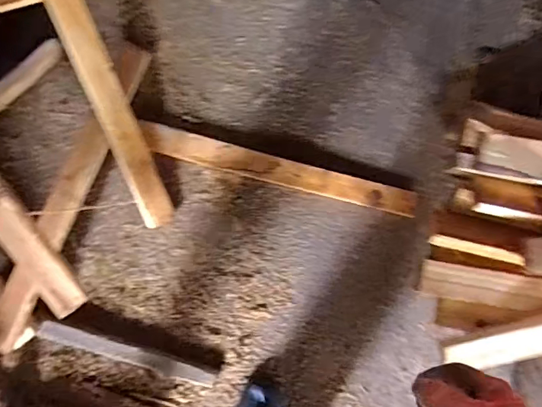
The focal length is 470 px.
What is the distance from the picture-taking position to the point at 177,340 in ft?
2.54

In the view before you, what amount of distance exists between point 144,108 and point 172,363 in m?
0.42

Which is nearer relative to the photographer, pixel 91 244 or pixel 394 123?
pixel 91 244

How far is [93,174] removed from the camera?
716 mm

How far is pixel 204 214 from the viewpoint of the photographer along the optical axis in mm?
779

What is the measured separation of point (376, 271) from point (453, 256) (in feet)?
0.78

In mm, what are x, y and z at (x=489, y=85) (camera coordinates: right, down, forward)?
(315, -169, 683)

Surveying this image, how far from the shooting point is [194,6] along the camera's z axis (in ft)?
2.50

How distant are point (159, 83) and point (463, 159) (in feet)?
1.57

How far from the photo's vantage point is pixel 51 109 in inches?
29.33

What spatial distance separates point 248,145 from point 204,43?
0.18 meters

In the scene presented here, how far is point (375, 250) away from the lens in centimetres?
80.5

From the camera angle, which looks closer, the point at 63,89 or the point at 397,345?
the point at 63,89

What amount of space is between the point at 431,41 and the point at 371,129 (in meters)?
0.18

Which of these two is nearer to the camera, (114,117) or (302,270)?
(114,117)

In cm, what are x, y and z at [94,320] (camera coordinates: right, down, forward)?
(-27.9, 18.5, 75.2)

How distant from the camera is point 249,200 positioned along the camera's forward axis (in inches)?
30.92

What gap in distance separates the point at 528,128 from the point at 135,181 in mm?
535

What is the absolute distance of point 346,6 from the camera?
79.7 centimetres

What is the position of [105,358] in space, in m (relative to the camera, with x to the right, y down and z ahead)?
(-0.262, 0.245, 0.752)

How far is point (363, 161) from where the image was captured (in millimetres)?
829
